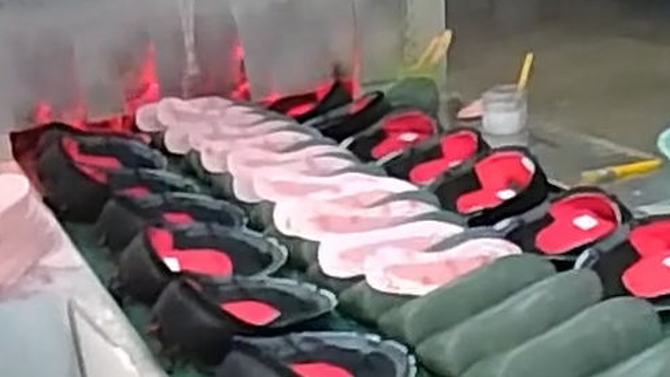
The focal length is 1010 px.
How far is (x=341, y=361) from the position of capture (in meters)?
1.210

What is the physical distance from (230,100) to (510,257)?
3.687ft

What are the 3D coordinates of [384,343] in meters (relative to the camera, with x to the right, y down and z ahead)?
(0.059, 0.185, 1.207)

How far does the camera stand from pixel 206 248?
152.0 centimetres

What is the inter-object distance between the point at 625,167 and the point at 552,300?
707mm

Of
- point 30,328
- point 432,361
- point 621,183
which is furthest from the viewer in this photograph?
point 621,183

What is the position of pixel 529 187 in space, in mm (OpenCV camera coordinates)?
(320, -2, 1647)

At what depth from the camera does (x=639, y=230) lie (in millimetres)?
1439

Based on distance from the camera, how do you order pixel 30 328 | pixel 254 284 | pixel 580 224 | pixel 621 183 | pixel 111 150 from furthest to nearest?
pixel 111 150 > pixel 621 183 > pixel 580 224 > pixel 254 284 > pixel 30 328

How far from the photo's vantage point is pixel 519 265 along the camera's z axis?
130.7cm

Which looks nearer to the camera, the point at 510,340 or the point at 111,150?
the point at 510,340

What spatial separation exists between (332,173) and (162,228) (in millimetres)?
335

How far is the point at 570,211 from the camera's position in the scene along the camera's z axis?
5.188 ft

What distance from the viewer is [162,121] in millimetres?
2190

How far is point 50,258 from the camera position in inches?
61.22

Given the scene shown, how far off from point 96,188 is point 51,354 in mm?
717

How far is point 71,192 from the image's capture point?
1.759 metres

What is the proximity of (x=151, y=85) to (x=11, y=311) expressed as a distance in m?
1.429

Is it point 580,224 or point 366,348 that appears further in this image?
point 580,224

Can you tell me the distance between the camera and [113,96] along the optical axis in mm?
2089

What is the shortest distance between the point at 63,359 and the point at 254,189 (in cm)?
71.6

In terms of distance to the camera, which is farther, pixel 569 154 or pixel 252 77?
pixel 252 77

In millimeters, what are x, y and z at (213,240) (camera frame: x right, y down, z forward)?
(-183, 79, 1543)
